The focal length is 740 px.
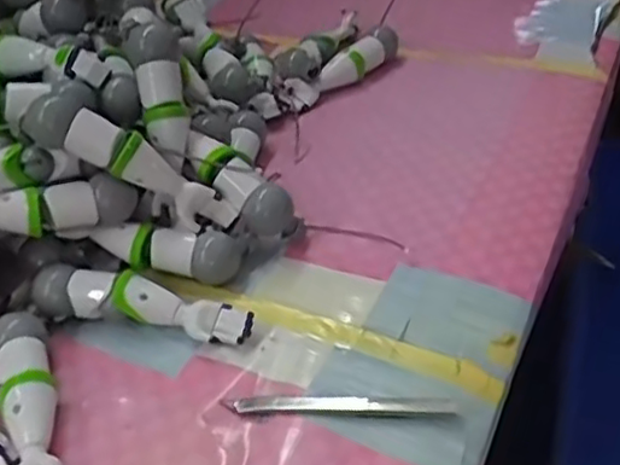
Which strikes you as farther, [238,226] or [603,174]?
[603,174]

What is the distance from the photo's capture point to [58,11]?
0.589 metres

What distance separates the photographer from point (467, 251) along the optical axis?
522 mm

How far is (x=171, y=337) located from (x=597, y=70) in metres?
0.492

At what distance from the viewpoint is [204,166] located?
1.723 feet

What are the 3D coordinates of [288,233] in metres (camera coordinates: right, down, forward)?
(-0.015, 0.001, 0.539)

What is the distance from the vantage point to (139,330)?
486mm

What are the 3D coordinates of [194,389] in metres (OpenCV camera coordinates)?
(-0.070, 0.095, 0.451)

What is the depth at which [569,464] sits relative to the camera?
1.360 metres

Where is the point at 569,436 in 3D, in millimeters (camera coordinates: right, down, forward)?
(469, 368, 1334)

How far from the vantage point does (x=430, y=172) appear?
1.949 ft

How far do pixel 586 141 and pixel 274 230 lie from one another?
11.05 inches

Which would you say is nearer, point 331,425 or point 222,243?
point 331,425

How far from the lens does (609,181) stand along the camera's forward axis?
971mm

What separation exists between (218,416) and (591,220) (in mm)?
735

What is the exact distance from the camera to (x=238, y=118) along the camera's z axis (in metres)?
0.631

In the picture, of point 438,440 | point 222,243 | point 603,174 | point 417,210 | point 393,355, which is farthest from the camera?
point 603,174

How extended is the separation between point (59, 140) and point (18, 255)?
10.1cm

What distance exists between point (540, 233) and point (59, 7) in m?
0.412

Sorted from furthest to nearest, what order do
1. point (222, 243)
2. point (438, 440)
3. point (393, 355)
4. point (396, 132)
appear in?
point (396, 132) → point (222, 243) → point (393, 355) → point (438, 440)

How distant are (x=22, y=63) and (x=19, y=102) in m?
0.050

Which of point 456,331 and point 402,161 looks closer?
point 456,331

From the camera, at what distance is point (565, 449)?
4.390 ft
